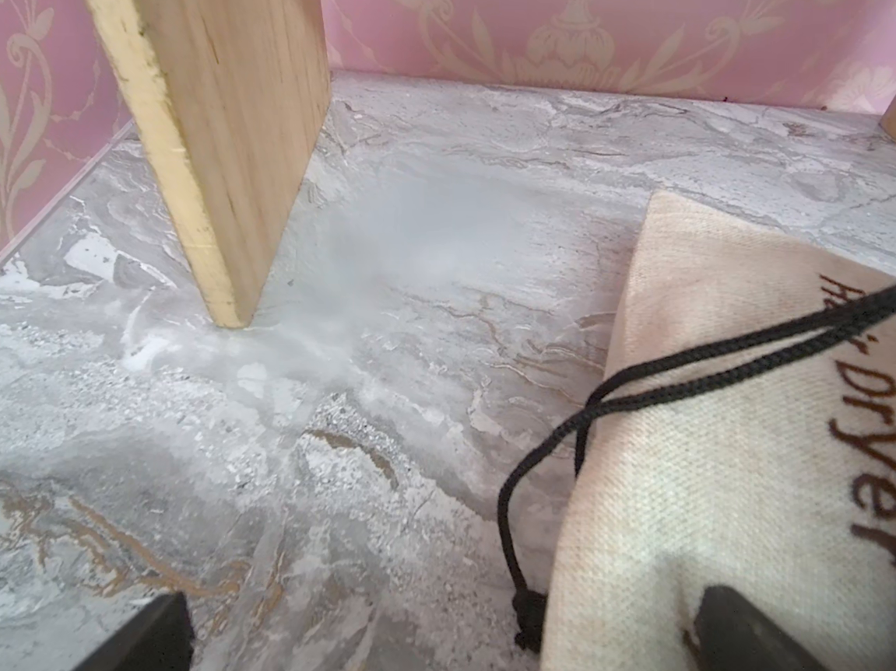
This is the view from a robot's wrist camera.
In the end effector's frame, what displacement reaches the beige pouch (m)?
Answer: right: 0.07, then up: 0.01, then forward: 0.02
